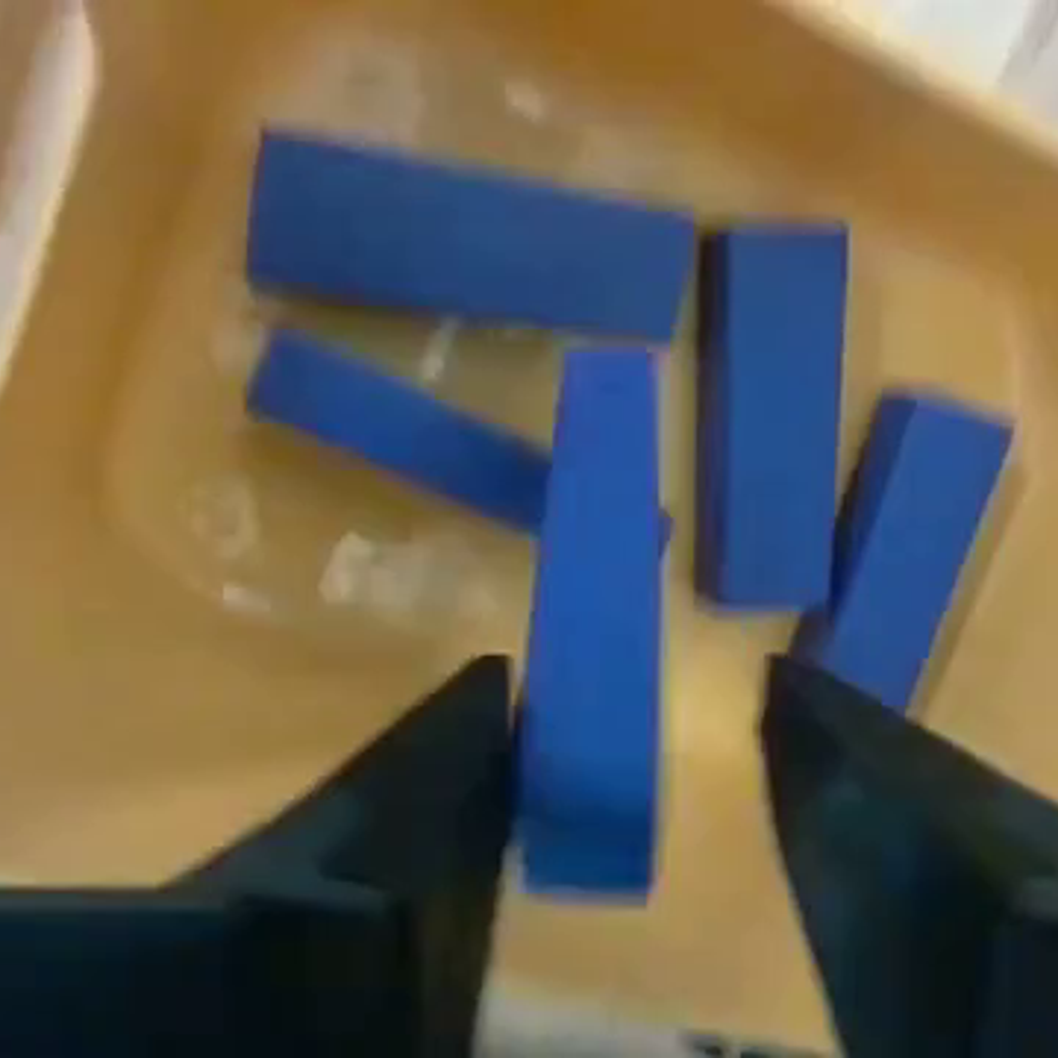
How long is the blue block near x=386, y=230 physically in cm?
Maybe 7.4 centimetres.
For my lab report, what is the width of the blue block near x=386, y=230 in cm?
Best guess: 2.4 centimetres.
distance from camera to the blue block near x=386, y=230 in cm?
The blue block near x=386, y=230 sits about 15.7 centimetres away.
